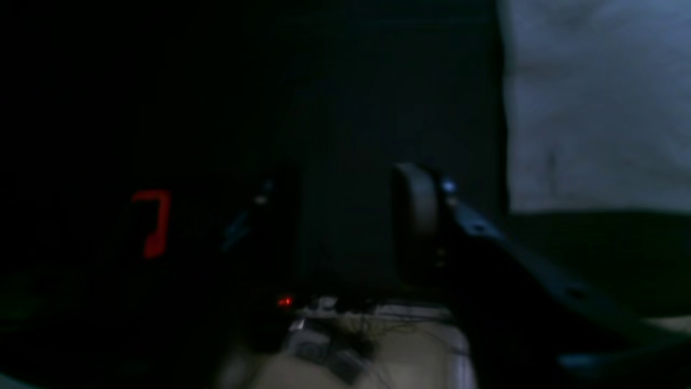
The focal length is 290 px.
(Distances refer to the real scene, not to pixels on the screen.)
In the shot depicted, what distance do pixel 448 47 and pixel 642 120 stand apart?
0.16 meters

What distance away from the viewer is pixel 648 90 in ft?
0.75

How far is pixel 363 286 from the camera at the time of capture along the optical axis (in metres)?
0.23

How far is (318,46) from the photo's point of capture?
0.906ft

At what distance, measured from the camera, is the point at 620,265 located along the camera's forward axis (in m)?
0.21

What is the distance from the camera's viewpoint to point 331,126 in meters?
0.26

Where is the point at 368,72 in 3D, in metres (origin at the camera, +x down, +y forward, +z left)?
(-0.112, 0.264, -0.015)

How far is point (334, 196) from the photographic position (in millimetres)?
243

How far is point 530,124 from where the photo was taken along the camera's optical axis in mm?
234

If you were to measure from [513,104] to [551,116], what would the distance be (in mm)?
31

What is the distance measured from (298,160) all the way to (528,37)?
0.22 meters

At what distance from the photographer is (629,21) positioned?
0.796 ft

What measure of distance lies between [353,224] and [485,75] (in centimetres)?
16.8

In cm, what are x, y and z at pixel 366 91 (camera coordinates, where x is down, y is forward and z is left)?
(-9.4, 26.0, -1.3)

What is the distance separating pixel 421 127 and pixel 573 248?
146mm

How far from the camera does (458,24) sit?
0.861 feet

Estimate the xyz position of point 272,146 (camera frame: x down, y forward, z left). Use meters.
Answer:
(-0.045, 0.260, 0.070)

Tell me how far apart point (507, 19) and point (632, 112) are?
126mm
